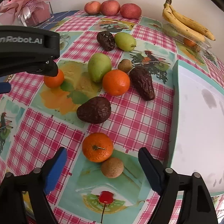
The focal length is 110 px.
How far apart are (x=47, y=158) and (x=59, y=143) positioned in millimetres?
29

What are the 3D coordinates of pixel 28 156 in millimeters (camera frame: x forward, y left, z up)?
(120, 129, -67)

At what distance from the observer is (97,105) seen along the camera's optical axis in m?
0.127

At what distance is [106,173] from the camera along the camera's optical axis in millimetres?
107

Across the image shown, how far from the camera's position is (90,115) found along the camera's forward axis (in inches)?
5.02

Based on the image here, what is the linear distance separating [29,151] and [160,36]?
1.329ft

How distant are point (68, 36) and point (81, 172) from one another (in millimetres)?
314

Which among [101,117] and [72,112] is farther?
[72,112]

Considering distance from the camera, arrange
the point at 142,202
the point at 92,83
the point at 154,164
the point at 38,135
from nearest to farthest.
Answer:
1. the point at 154,164
2. the point at 142,202
3. the point at 38,135
4. the point at 92,83

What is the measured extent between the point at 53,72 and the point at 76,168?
12.1 cm

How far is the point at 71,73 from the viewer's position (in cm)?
17.7

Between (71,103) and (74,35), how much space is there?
0.676 ft

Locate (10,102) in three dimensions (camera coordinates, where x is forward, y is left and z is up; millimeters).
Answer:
(155, 213, 25)

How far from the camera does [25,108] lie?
151 mm

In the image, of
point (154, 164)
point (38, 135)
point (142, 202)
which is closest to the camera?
point (154, 164)

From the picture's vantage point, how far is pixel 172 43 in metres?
0.226

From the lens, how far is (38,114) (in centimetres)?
14.7

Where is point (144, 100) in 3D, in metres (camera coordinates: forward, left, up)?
(0.162, -0.049, 0.018)

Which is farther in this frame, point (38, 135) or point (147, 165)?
point (38, 135)

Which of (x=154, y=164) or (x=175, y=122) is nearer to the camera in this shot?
(x=154, y=164)

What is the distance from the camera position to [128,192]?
4.46 inches

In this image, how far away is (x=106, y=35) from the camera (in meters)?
0.183

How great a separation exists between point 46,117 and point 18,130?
67 millimetres
